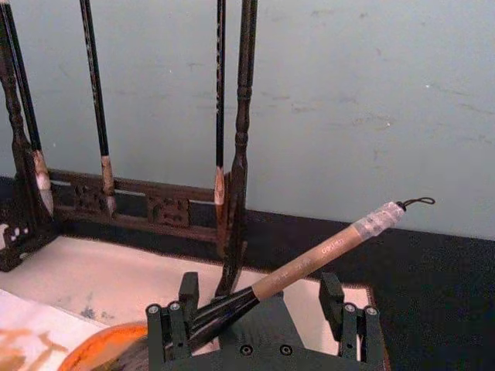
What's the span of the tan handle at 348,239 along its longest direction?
0.082 m
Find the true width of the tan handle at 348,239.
0.014 m
